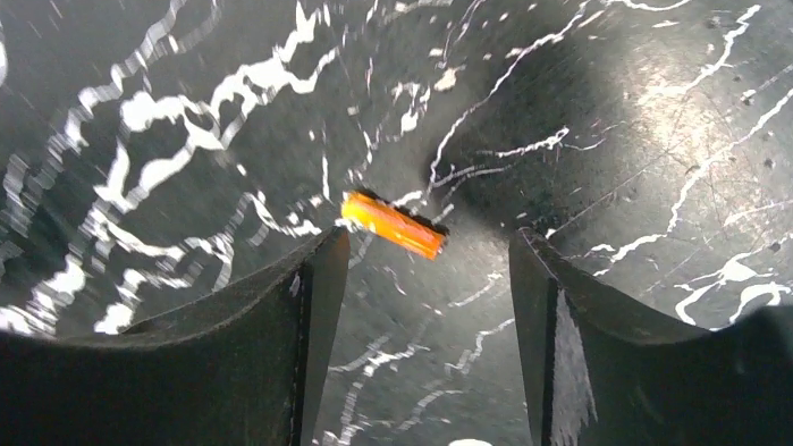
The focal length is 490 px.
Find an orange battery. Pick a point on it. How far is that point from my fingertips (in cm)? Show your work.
Where the fingertips would meet: at (425, 237), depth ~ 14.9 cm
Orange battery: at (364, 210), depth ~ 19.6 cm
Forward = object depth - fingertip depth = 19.6 - 14.9 = 4.7 cm
Right of the fingertips ~ -2.7 cm
Down from the fingertips ~ -0.5 cm
Distance = sqrt(forward**2 + right**2 + down**2) = sqrt(4.7**2 + (-2.7)**2 + (-0.5)**2) = 5.4 cm
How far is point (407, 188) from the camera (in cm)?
19.8
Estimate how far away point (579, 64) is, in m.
0.172
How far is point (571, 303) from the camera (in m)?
0.085
